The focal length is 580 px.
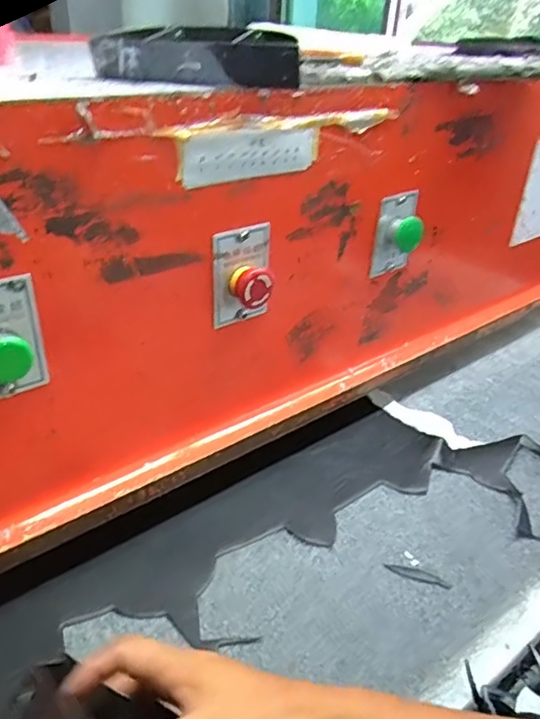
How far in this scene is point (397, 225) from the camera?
61.8 centimetres

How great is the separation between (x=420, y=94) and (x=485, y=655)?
511 mm

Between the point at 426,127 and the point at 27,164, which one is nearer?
the point at 27,164

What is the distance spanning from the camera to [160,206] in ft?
1.422

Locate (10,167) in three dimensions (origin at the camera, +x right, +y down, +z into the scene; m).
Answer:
(-0.161, -0.119, 0.358)

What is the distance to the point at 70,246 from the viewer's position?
408mm

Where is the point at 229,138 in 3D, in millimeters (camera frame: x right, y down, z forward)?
(-31, -172, 445)

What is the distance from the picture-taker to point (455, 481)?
0.655 meters

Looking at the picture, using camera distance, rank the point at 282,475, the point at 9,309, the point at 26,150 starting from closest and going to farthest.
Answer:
1. the point at 26,150
2. the point at 9,309
3. the point at 282,475

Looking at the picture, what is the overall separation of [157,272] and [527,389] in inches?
23.32

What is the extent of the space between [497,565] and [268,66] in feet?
1.624

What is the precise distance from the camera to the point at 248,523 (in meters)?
0.583

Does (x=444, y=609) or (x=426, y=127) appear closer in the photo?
(x=444, y=609)

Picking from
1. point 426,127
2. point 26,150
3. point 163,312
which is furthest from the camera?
point 426,127

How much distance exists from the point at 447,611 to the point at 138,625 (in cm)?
27.1

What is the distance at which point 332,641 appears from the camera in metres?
0.484

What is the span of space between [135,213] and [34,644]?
0.350 m

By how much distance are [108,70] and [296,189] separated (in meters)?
0.185

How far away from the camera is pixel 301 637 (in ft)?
1.593

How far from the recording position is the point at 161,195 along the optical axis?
0.430 m

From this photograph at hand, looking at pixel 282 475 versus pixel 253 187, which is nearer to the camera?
pixel 253 187

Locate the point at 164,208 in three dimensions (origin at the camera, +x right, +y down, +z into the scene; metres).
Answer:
(-0.080, -0.115, 0.436)

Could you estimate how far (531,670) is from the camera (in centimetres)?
50.6
